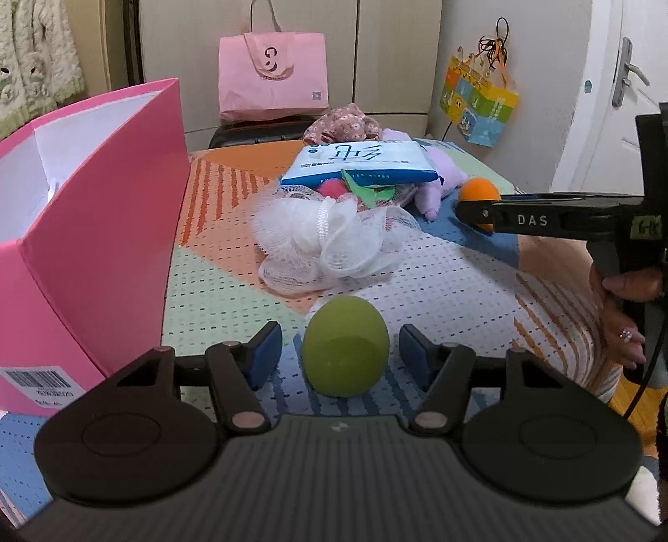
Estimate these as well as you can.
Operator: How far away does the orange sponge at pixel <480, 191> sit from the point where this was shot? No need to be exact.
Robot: 25 centimeters
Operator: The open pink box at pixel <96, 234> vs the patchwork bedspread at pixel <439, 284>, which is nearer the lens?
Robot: the open pink box
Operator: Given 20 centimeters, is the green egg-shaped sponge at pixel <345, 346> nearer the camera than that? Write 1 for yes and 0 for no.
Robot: 1
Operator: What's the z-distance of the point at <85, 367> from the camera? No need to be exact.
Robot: 8 centimeters
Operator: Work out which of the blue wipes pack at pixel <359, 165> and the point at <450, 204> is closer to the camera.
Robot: the blue wipes pack at pixel <359, 165>
